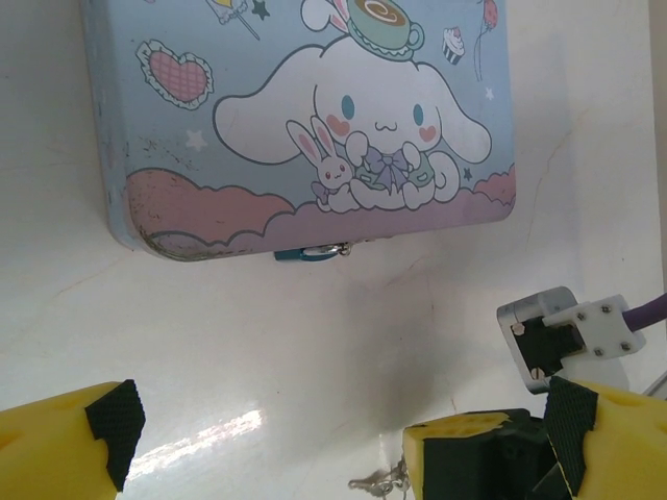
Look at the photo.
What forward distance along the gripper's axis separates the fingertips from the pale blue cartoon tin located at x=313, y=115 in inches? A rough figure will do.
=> 3
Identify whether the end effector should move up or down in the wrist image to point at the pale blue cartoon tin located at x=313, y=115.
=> up
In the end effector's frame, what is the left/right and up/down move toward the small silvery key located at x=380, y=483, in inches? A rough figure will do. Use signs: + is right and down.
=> (1, 7)
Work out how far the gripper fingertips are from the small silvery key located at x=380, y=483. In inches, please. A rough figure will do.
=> 8
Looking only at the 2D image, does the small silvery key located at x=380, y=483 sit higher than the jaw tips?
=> no
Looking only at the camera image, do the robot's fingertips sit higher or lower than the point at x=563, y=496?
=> higher
